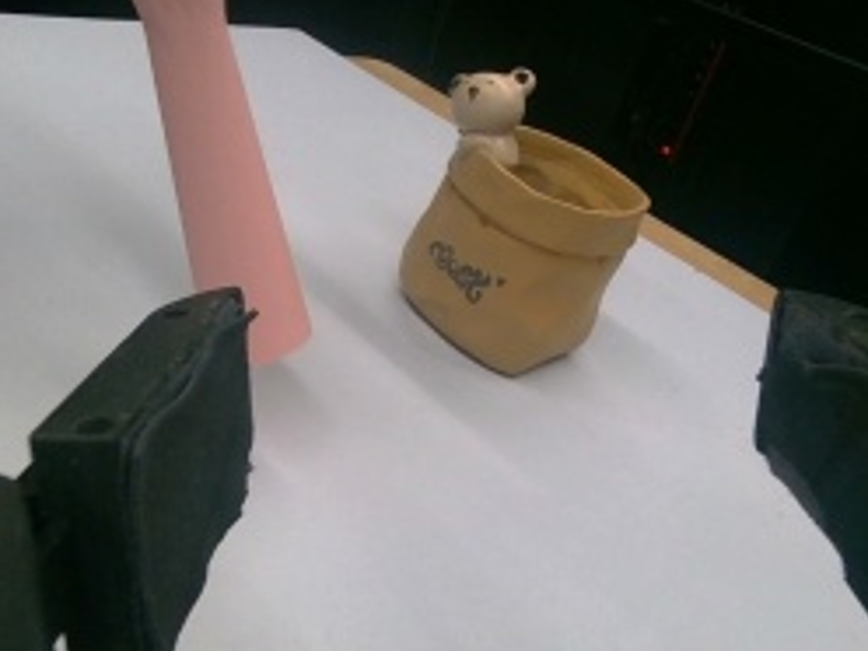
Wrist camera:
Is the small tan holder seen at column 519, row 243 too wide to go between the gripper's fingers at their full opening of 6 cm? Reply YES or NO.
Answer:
YES
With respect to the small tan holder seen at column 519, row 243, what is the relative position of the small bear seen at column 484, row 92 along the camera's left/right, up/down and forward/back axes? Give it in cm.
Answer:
1.2 cm left, 5.5 cm up and 0.2 cm forward
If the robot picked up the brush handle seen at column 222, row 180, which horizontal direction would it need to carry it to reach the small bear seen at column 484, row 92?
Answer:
right
